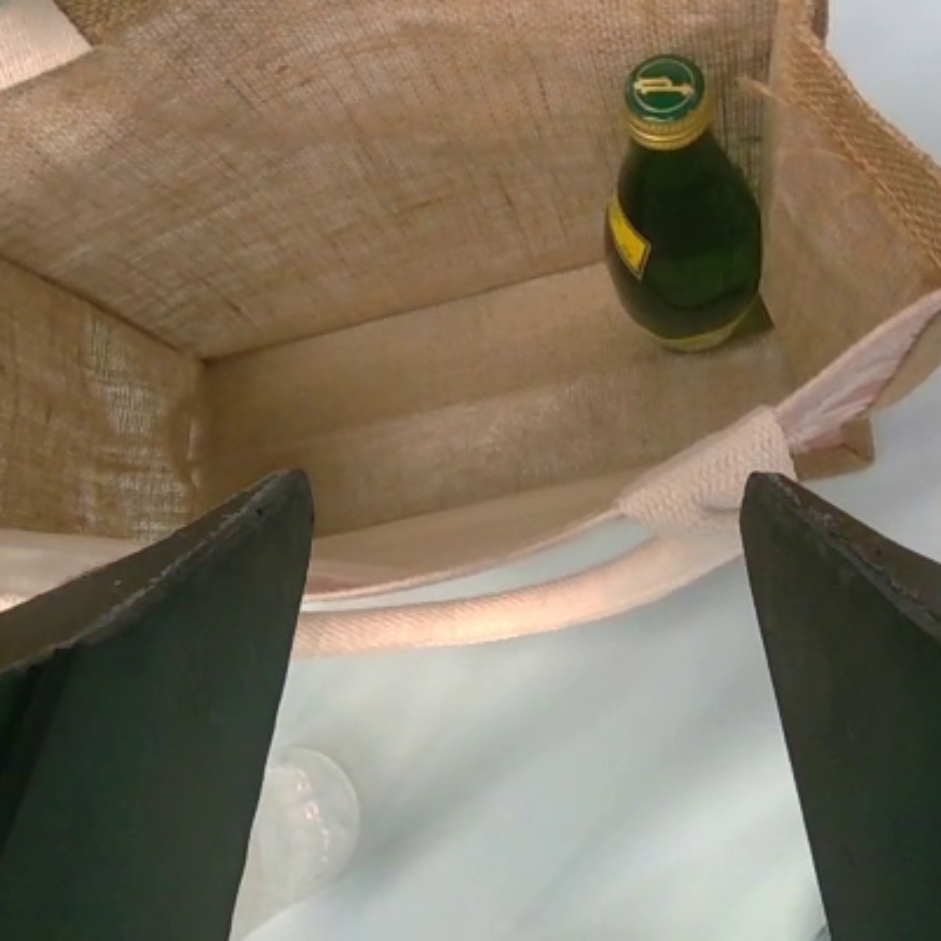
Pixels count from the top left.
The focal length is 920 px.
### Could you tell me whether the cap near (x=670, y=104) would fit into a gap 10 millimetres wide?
Nope.

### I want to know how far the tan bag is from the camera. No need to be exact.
399 millimetres.

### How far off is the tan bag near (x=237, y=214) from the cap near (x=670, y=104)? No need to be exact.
206 millimetres.

